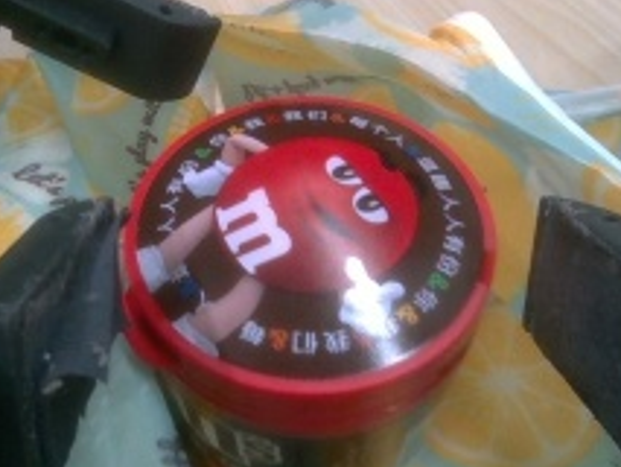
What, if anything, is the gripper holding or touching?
The dark jaws are around a round tub, and the left one appears to be touching or nearly touching it.
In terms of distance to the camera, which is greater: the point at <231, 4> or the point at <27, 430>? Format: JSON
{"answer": "point at <231, 4>"}
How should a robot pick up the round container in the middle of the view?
Grip it evenly around its sides below the lid with moderate force, keeping it upright so the lid doesn't pop open.
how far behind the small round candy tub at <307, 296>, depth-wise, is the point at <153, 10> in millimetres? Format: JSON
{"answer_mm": 23}
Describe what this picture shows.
A round M&M's tub with a red-rimmed lid showing a red cartoon candy character sits between dark gripper jaws, with a light blue-green plastic or fabric sheet printed with orange citrus slices around it on a wooden-looking surface.
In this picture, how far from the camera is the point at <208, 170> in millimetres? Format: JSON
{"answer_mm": 114}
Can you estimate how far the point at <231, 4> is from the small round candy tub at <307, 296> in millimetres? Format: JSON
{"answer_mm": 208}
